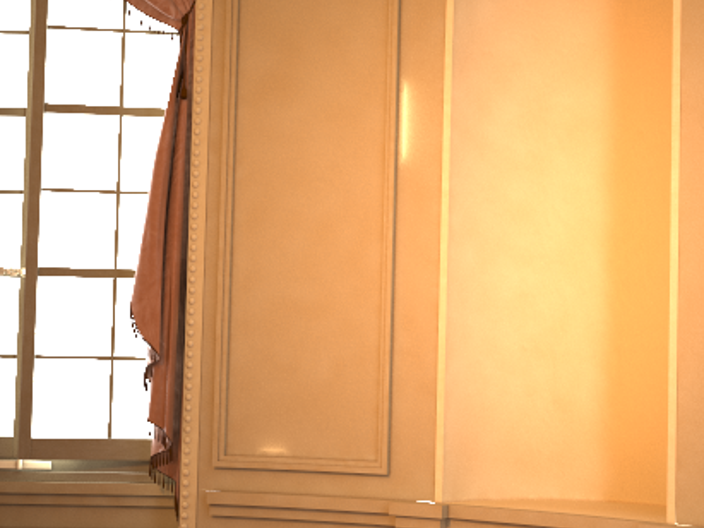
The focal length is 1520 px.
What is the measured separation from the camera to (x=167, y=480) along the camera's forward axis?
232 inches

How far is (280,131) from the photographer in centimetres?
558

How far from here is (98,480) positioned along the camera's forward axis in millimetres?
5916

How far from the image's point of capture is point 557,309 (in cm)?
534

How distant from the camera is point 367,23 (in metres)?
5.45

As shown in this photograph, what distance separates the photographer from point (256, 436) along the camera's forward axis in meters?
5.54

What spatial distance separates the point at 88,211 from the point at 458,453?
176 cm

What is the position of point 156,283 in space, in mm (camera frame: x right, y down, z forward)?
(-695, 72, 5617)

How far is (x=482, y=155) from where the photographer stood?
5.32m

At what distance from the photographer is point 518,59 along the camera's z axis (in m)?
5.39

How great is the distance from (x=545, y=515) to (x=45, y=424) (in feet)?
6.76

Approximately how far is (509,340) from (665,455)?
2.24ft

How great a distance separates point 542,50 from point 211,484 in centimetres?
196

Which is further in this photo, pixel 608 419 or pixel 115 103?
pixel 115 103

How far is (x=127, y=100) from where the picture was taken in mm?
5974

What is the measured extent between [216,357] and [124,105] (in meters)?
1.09

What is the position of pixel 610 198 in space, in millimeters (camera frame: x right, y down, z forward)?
(912, -234, 5304)

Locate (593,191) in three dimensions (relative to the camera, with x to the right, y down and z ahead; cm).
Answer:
(86, -26, 534)

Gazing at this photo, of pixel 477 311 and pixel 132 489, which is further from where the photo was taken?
pixel 132 489

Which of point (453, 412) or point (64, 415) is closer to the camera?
point (453, 412)

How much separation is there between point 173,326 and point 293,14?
121 cm
